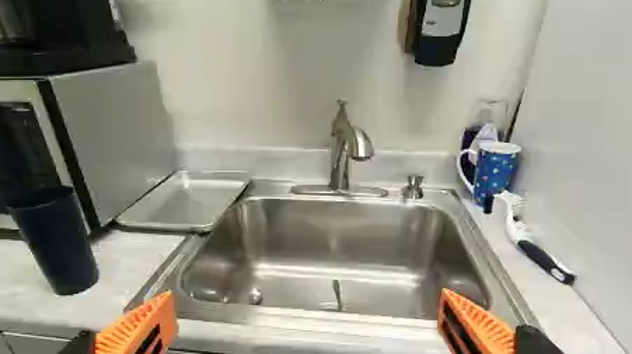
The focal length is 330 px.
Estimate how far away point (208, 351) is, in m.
0.481
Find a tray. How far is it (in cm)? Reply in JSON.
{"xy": [189, 202], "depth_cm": 80.4}
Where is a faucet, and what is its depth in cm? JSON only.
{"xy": [352, 143], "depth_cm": 69.7}
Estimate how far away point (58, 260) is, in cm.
49.5
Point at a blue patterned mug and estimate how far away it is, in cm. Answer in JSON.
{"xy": [498, 157], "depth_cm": 70.0}
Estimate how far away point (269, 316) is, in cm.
49.1
